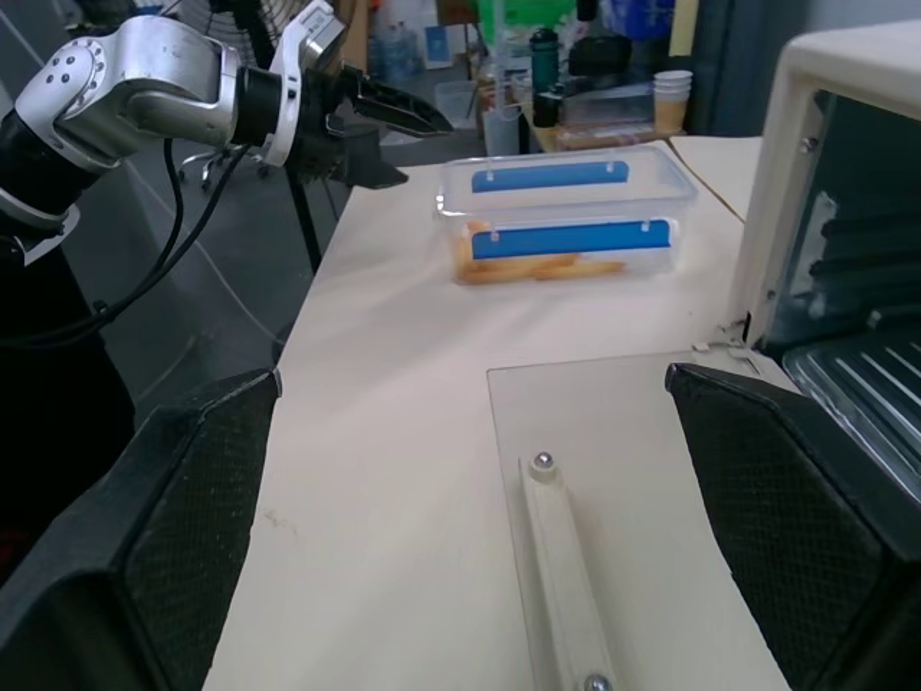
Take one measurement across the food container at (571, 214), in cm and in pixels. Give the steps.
Physical span ≈ 18.3 cm
Edge pixels: (440, 224), (686, 206)
Span in pixels = sqrt((686 - 440)^2 + (224 - 206)^2) = 247 px
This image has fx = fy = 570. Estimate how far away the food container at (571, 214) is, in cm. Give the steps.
Distance from the camera = focal length * physical span / span in pixels = 570 * 18.3 / 247 = 42.2 cm
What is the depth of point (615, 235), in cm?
42.5
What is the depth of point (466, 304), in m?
0.44
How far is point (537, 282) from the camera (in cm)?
45.5
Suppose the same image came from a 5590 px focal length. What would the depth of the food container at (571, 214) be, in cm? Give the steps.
Distance from the camera = focal length * physical span / span in pixels = 5590 * 18.3 / 247 = 414.2 cm
